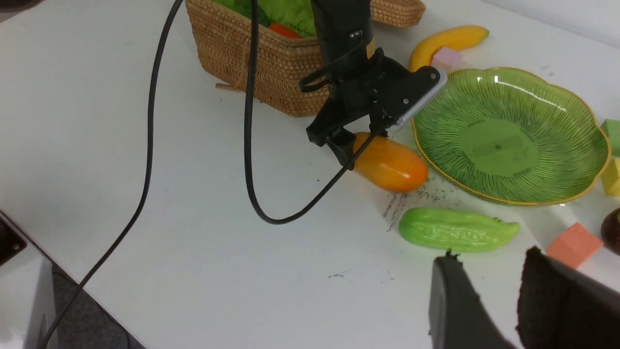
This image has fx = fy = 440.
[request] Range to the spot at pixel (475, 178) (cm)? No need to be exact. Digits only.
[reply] 58
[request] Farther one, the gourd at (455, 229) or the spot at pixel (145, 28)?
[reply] spot at pixel (145, 28)
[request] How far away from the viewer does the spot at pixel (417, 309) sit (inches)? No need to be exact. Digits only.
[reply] 19
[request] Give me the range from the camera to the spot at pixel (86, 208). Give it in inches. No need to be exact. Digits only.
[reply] 22
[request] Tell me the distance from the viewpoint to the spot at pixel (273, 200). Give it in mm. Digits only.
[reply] 567
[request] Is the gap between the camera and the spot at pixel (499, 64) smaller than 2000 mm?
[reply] yep
